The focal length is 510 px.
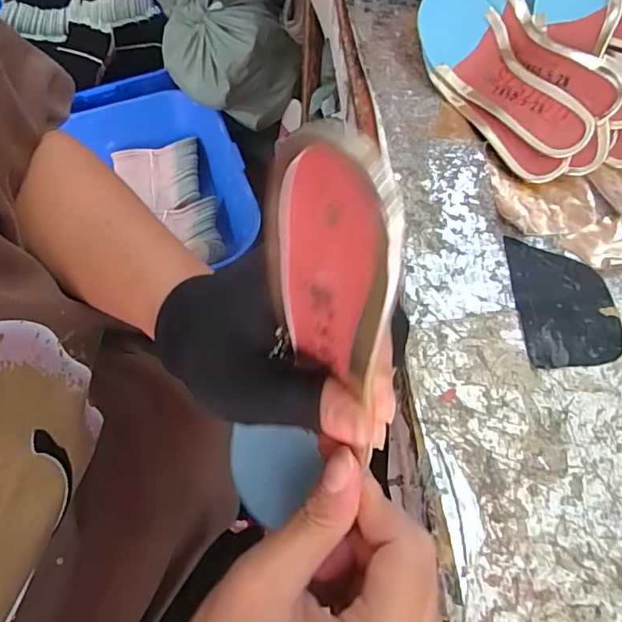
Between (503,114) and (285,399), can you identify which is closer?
(285,399)

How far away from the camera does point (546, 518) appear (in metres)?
0.343

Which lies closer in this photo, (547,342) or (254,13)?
(547,342)

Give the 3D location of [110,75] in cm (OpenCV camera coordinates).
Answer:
(-53.6, -63.0, 133.4)

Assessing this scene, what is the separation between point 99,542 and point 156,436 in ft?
0.254

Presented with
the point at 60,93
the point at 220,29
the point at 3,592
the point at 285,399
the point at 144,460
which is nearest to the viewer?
the point at 285,399

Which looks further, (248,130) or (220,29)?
(248,130)

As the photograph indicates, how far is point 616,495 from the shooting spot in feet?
1.148

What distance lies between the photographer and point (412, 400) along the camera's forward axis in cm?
37.4

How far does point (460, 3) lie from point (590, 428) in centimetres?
39.2

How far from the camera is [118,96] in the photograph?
4.066 feet

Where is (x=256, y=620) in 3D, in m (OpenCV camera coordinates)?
(-0.018, 0.105, 0.177)

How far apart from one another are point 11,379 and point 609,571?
0.370m

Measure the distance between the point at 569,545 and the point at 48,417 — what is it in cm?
32.7

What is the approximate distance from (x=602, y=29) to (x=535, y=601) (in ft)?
1.502

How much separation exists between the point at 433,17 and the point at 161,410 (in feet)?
1.420

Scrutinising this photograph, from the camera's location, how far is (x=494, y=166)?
1.515ft

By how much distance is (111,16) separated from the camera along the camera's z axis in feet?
4.674

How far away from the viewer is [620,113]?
42.9 cm

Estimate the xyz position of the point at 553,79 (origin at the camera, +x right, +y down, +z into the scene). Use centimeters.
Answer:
(21.5, -20.5, 43.9)

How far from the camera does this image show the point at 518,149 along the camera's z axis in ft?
1.479

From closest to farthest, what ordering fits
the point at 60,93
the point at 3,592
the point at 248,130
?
the point at 3,592, the point at 60,93, the point at 248,130

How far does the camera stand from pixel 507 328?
0.397 m
